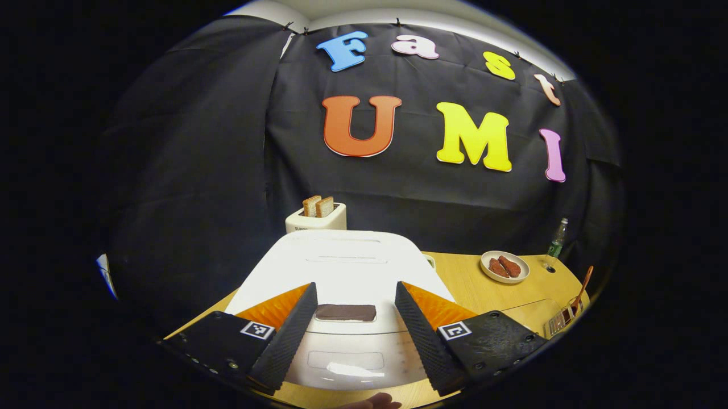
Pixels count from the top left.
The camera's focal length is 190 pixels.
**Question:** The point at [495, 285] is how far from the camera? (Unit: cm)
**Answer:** 34.9 cm.

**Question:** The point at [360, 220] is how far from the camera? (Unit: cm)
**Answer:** 68.9 cm.

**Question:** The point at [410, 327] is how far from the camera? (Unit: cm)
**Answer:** 9.6 cm.

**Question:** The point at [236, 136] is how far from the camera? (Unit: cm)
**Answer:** 50.4 cm.

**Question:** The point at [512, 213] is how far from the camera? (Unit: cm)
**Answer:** 56.9 cm.

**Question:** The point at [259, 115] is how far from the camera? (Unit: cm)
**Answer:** 55.7 cm.

